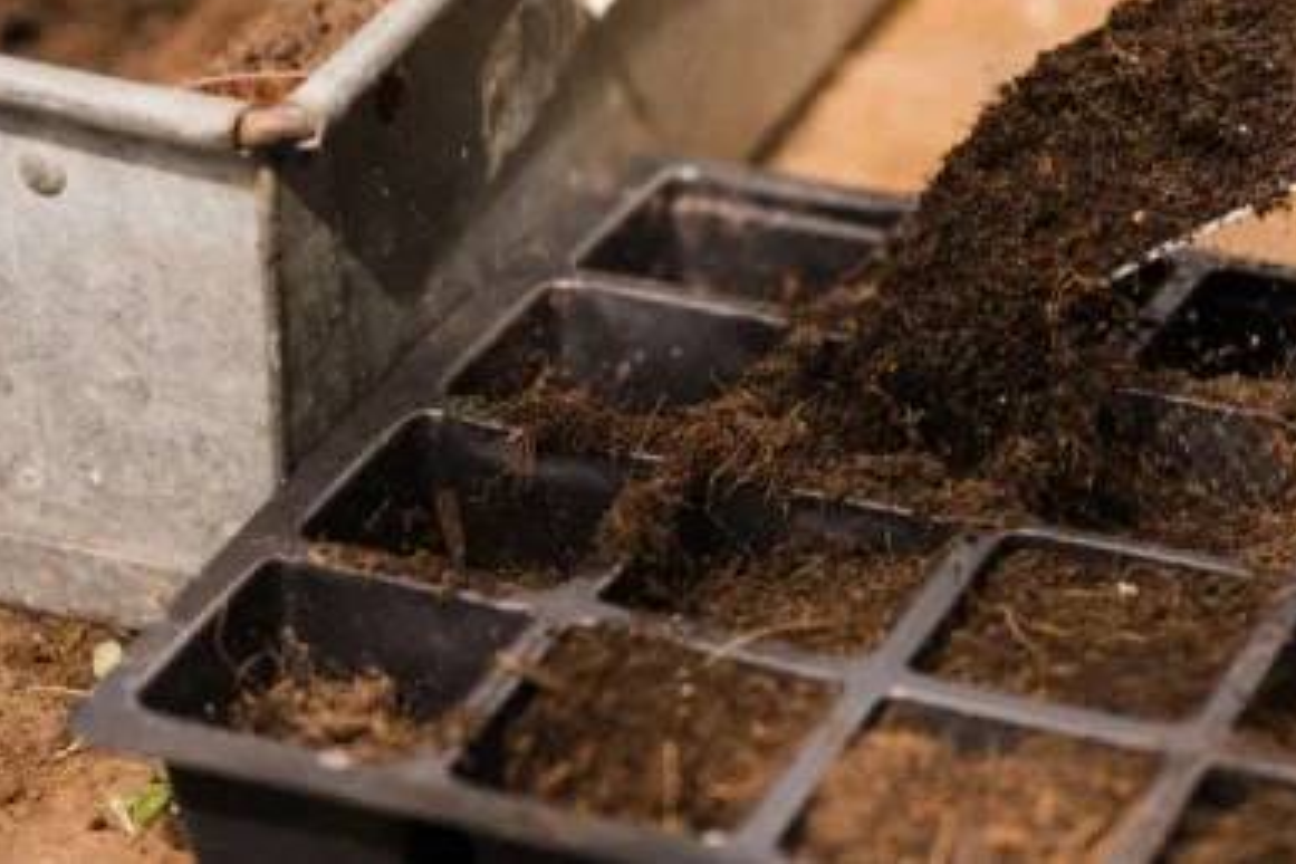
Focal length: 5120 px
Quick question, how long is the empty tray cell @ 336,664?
5.6 cm
